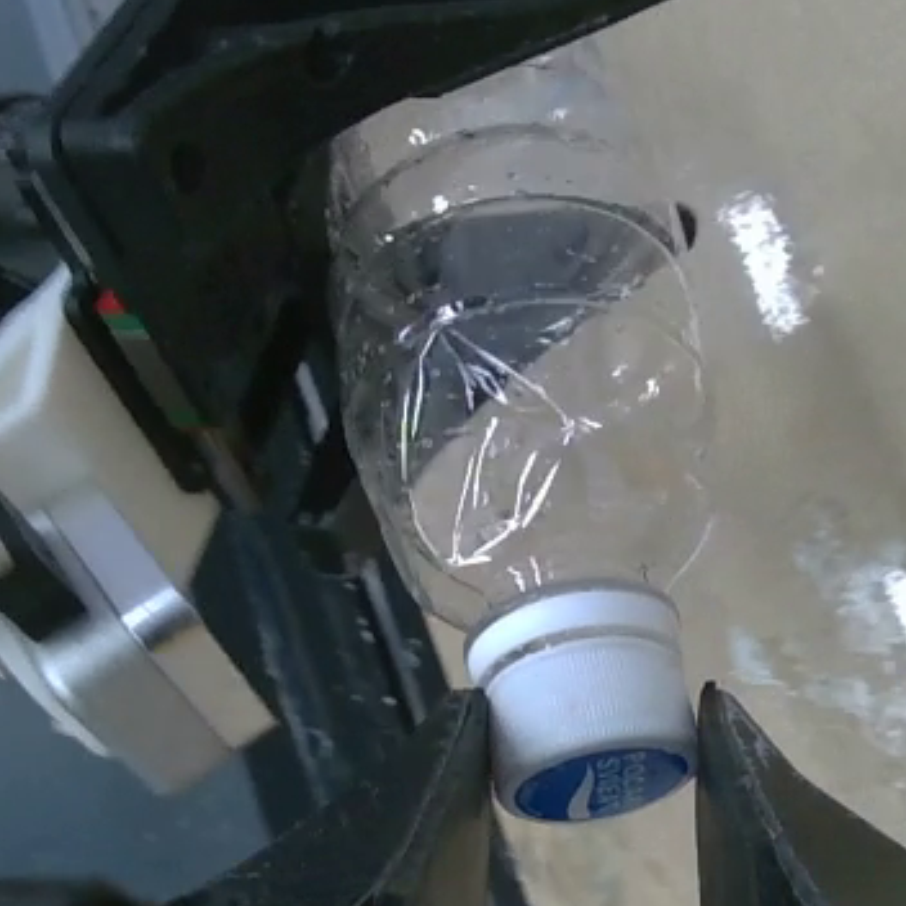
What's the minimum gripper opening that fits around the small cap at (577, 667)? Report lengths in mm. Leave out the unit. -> 27
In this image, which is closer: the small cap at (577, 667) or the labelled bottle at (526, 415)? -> small cap
